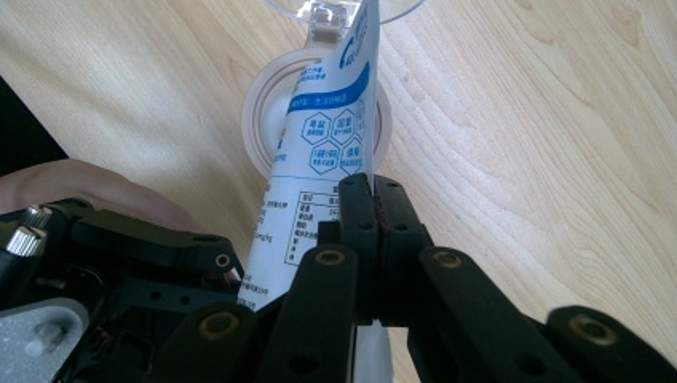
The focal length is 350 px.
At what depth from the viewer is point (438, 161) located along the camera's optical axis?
28.2cm

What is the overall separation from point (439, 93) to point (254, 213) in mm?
175

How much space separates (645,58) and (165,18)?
391mm

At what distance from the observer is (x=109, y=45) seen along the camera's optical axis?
253 mm

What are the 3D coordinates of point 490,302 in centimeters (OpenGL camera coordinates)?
(2.7, -1.9, -6.0)

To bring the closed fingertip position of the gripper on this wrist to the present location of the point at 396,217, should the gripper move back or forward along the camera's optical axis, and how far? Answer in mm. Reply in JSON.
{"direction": "back", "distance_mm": 25}

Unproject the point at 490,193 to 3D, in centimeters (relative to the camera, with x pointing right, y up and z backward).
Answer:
(12.7, -0.2, -28.8)

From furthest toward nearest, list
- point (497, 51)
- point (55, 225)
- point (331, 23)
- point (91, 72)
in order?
point (497, 51) > point (91, 72) > point (331, 23) > point (55, 225)

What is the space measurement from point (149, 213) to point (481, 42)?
0.269m

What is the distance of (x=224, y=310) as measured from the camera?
0.059 meters

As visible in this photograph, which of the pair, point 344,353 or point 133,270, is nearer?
point 344,353

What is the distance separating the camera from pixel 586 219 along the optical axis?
0.298 metres

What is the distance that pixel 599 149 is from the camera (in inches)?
11.59

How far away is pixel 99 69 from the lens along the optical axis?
0.253 m

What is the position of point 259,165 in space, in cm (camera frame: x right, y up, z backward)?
(-4.0, 1.3, -17.9)

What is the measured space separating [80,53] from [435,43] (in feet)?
0.875

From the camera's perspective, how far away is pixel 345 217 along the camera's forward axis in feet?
0.287

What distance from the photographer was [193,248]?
0.127m

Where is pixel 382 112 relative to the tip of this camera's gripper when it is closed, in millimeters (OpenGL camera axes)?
(15, 48, -72)

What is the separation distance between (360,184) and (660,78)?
0.337m

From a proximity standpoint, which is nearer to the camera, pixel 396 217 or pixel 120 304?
pixel 396 217

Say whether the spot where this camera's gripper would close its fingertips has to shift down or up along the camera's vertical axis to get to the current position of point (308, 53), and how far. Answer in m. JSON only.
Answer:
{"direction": "up", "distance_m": 0.077}

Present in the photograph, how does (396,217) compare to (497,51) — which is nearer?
(396,217)

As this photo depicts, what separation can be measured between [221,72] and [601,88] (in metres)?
0.312

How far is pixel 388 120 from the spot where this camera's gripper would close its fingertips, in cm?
8.7

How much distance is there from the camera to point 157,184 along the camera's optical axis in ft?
0.861

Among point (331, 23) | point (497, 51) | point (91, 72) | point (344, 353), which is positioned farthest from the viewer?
point (497, 51)
